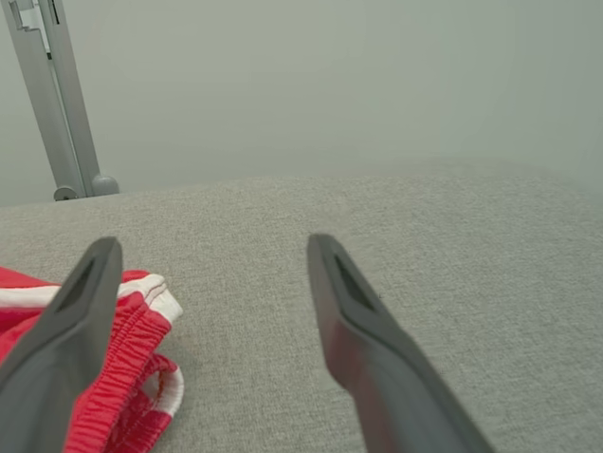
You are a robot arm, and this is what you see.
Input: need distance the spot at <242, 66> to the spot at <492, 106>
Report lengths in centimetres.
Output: 39.7 cm
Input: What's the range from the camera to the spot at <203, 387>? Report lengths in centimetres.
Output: 21.3 cm
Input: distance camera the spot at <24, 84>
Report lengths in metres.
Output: 0.569 m
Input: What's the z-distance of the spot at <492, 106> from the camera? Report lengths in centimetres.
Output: 79.0 cm
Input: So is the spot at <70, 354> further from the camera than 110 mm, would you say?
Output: no
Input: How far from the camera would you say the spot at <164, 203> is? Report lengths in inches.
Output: 14.5 in
